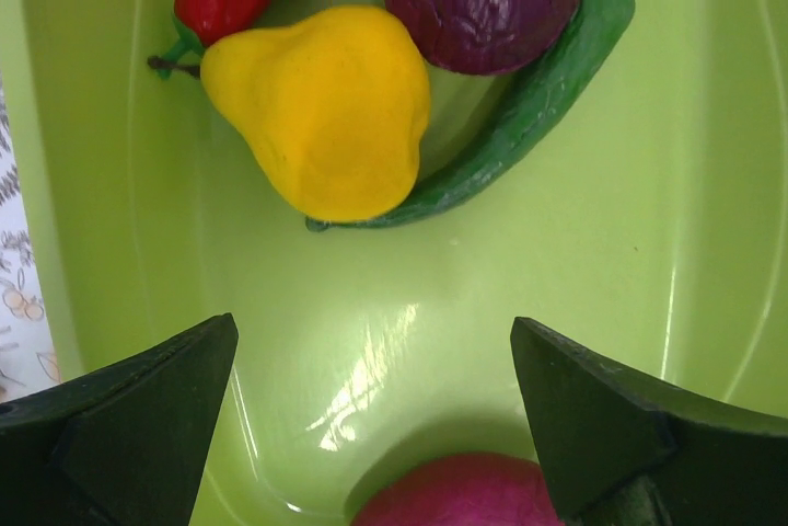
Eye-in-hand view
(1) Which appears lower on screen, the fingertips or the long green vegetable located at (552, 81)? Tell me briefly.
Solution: The fingertips are lower in the photo.
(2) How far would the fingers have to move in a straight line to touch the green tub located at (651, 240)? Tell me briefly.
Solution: My estimate: 16.3 cm.
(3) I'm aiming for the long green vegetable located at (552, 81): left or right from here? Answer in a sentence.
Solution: I'm going with right.
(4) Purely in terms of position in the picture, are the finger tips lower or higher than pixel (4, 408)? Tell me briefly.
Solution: The finger tips are higher in the picture.
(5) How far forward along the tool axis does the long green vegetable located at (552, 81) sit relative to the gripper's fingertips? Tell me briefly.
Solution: Still 9.3 cm.
